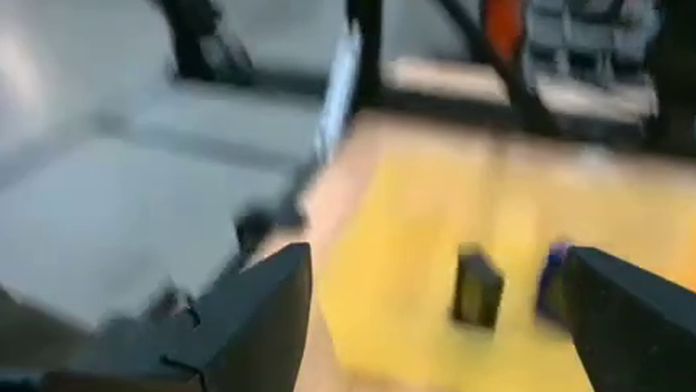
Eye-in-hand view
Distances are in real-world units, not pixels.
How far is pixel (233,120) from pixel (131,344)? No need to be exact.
245 cm

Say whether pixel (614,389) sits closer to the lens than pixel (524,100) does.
yes

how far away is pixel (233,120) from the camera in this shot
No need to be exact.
244 cm

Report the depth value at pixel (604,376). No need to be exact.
9 cm

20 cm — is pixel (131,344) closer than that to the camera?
yes

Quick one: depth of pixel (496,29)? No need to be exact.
249 cm

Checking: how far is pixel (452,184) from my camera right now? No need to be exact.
46 cm

